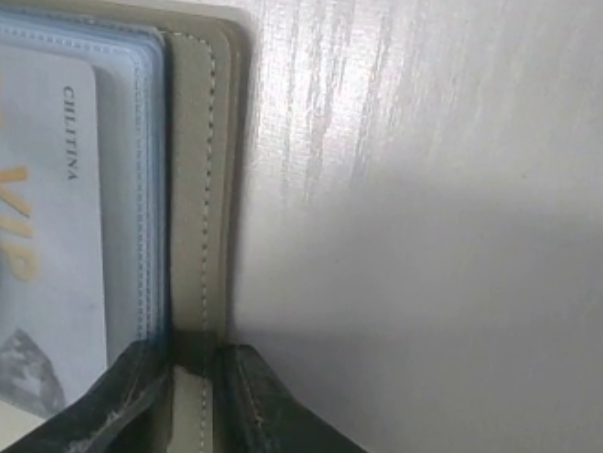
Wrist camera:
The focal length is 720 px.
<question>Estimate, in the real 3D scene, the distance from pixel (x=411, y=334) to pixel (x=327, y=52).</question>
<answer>5.2 cm</answer>
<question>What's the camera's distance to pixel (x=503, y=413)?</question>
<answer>13.0 cm</answer>
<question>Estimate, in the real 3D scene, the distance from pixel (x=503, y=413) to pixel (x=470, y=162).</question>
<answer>4.7 cm</answer>
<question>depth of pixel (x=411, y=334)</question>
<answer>13.1 cm</answer>
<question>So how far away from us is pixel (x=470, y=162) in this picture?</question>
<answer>11.6 cm</answer>
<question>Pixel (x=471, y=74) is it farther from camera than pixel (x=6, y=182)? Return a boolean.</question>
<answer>false</answer>
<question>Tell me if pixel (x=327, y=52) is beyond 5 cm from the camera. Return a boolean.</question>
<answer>true</answer>
